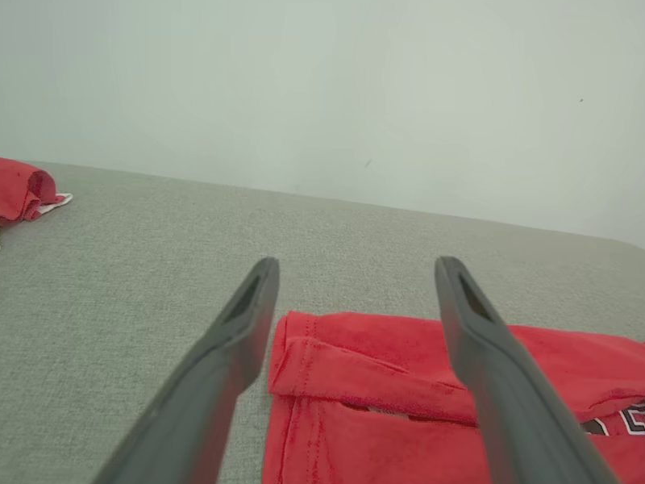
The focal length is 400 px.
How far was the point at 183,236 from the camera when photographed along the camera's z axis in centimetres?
34.0

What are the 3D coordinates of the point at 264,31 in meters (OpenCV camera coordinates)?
(-0.088, -0.323, 0.619)

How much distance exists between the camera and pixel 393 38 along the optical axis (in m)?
0.64

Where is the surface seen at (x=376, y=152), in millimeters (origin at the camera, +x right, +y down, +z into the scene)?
(99, -164, 717)

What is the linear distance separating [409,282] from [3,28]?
67.7 centimetres

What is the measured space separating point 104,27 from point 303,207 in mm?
430

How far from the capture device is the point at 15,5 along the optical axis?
1.870 ft

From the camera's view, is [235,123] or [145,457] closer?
[145,457]

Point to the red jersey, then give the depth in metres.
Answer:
(359, 451), 0.184 metres

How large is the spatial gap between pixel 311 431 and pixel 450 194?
0.66 meters

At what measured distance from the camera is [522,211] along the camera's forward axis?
80.3 cm

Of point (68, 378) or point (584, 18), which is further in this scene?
point (584, 18)

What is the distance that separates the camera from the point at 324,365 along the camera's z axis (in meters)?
0.21

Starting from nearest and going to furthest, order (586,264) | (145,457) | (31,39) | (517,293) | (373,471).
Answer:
1. (145,457)
2. (373,471)
3. (517,293)
4. (586,264)
5. (31,39)

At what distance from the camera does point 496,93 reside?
2.267ft

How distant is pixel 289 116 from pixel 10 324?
1.742 ft

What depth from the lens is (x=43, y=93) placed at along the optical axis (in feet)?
2.04

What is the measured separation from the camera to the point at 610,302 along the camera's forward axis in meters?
0.38
